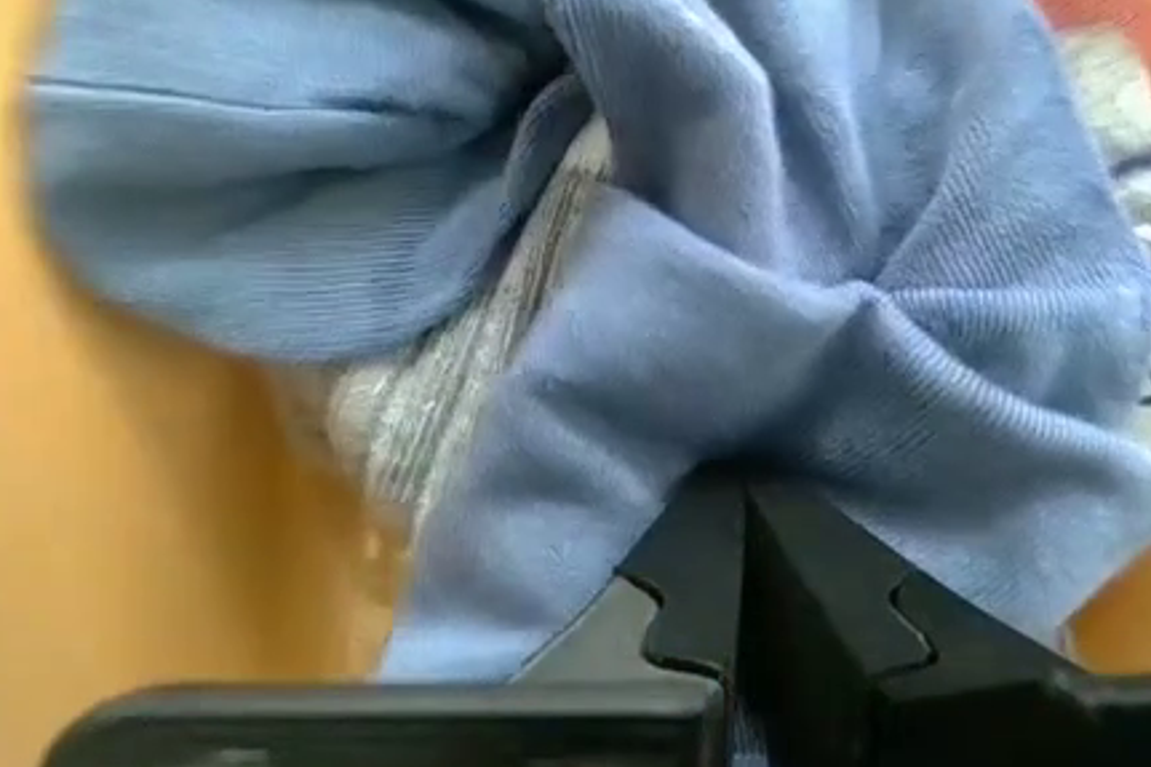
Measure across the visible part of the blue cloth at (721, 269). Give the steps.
Actual span ~ 13.7 cm
Edge pixels: (76, 269), (1149, 269)
Apparent span = 1149 - 76 = 1073 px
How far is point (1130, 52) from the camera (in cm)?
11.3
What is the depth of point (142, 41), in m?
0.107
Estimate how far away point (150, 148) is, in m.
0.109
